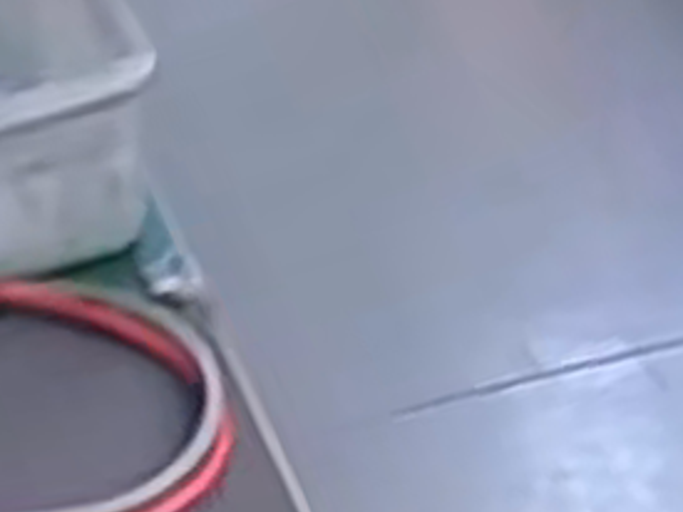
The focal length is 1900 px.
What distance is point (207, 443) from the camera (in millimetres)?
513

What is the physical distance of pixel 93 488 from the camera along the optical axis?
1.849 ft

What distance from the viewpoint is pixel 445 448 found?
65.47 inches

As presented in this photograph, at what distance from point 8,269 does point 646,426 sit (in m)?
1.190

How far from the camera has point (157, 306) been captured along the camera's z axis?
0.576 meters

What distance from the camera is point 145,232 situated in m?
0.608

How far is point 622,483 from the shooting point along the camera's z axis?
1.676 meters

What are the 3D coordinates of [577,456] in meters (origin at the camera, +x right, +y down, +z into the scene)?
(0.210, 0.178, 1.687)

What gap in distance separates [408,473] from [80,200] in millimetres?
1085

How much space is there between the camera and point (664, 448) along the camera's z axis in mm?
1713

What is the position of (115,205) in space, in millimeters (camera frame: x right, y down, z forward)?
(-70, -16, 594)

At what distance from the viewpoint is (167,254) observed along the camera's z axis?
60.6 centimetres

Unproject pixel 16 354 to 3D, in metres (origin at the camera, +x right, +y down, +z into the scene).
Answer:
(-0.097, 0.029, 0.566)

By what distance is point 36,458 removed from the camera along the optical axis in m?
0.562
